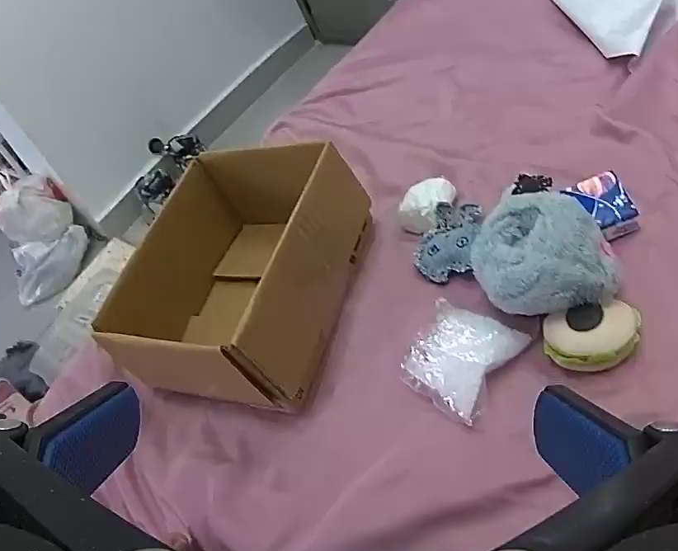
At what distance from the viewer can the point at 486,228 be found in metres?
0.404

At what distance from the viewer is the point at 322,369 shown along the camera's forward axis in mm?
473

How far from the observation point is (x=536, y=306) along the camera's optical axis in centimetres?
36.5

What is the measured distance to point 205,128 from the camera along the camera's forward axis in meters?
1.702

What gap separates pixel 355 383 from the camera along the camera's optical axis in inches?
17.79

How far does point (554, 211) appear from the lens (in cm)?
36.4

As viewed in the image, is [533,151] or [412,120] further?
[412,120]

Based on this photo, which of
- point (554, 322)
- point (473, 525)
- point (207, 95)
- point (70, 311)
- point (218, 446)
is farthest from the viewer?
point (207, 95)

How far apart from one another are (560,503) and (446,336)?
0.136m

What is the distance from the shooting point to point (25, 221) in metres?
1.440

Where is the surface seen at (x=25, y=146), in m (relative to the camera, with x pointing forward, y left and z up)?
(1.431, 0.815, 0.327)

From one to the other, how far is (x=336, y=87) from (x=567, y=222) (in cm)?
43.3

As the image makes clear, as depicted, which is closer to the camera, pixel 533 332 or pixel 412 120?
pixel 533 332

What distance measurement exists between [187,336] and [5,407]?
905mm

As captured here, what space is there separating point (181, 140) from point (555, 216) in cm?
131.7

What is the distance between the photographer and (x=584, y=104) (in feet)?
1.752

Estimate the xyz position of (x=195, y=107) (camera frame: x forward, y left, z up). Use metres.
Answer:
(1.688, 0.411, 0.478)

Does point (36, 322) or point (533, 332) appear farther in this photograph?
point (36, 322)

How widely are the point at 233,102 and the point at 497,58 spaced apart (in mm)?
1245

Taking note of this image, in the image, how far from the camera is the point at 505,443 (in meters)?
0.361

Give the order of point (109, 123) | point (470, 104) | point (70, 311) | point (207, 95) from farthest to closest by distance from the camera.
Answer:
point (207, 95) > point (109, 123) > point (70, 311) > point (470, 104)

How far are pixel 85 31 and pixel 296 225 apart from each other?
1251 millimetres

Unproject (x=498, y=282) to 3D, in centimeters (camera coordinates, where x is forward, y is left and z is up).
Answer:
(37.6, -9.9, -0.5)
